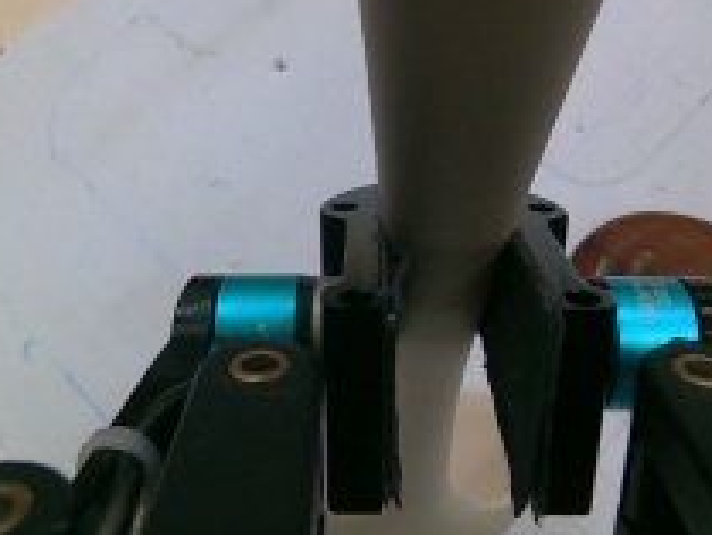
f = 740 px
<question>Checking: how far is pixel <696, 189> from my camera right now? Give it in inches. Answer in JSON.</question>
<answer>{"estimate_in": 11.4}</answer>
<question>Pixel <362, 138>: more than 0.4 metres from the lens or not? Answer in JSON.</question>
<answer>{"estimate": false}</answer>
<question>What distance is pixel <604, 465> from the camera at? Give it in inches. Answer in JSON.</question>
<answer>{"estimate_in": 10.2}</answer>
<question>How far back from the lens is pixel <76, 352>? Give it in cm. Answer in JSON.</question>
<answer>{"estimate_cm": 27.7}</answer>
